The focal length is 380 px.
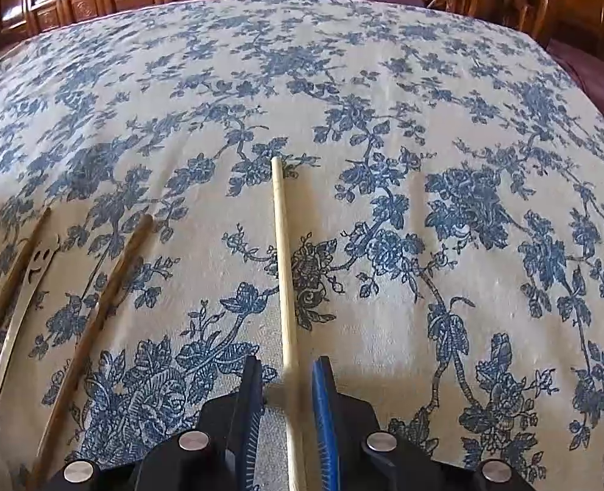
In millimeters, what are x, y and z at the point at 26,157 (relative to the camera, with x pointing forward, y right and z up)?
(235, -218, 76)

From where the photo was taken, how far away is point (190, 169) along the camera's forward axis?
206 mm

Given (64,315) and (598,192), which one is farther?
(598,192)

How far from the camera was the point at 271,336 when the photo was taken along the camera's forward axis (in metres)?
0.14

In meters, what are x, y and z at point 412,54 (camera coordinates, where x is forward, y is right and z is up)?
(0.326, 0.109, 0.190)

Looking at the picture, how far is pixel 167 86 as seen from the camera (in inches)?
11.02

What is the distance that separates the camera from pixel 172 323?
0.14m

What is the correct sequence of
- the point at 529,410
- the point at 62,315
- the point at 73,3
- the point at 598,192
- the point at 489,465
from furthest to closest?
1. the point at 73,3
2. the point at 598,192
3. the point at 62,315
4. the point at 529,410
5. the point at 489,465

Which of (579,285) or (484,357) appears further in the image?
(579,285)

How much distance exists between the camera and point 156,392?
12.3cm

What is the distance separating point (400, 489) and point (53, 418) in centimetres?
13.0

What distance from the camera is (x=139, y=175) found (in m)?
0.20

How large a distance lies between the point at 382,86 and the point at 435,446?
254mm

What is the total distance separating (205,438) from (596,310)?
18.0cm

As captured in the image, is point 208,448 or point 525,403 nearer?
point 208,448

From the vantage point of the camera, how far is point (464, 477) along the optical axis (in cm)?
6.7

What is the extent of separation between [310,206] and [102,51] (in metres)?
0.40

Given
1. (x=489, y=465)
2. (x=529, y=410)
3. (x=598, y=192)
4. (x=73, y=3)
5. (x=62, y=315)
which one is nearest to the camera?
(x=489, y=465)

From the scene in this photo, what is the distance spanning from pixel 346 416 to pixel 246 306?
7.0cm

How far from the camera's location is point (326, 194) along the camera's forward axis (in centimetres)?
18.9

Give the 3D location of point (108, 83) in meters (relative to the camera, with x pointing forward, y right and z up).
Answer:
(0.308, -0.186, 0.162)

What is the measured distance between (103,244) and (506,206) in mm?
213

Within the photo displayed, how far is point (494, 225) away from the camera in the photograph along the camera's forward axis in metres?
0.17
